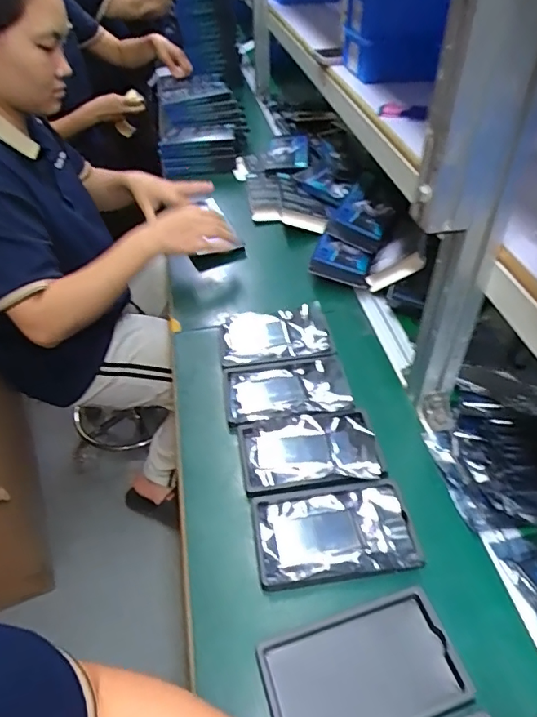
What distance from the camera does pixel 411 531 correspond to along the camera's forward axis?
494 millimetres

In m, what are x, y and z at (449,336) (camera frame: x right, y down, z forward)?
(0.195, -0.023, 0.531)

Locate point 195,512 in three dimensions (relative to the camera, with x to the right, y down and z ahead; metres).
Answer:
(-0.083, 0.174, 0.556)

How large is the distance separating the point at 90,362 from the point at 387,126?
2.292 feet

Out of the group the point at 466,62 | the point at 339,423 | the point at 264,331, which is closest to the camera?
the point at 466,62

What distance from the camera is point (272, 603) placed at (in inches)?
18.45

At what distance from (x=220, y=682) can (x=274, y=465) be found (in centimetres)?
21.5

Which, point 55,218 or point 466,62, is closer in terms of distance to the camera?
point 466,62

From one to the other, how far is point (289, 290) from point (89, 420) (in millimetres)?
845

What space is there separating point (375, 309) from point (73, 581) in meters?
0.948

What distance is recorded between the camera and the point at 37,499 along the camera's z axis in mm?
1129

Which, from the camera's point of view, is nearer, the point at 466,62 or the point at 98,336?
the point at 466,62

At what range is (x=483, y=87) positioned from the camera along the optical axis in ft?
1.183

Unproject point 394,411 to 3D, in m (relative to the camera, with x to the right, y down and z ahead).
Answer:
(0.163, 0.069, 0.637)

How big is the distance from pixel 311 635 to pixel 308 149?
0.982 meters

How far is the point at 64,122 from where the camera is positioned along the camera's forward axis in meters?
1.241

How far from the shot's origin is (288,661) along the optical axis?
42.0 centimetres

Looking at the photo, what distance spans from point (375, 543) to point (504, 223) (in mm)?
328

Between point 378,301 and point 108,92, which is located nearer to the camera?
point 378,301

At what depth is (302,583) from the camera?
1.520ft

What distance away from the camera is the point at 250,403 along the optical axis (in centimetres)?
62.4

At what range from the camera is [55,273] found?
765mm

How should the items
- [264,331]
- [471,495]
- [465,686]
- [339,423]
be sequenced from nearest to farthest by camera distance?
[465,686] → [471,495] → [339,423] → [264,331]
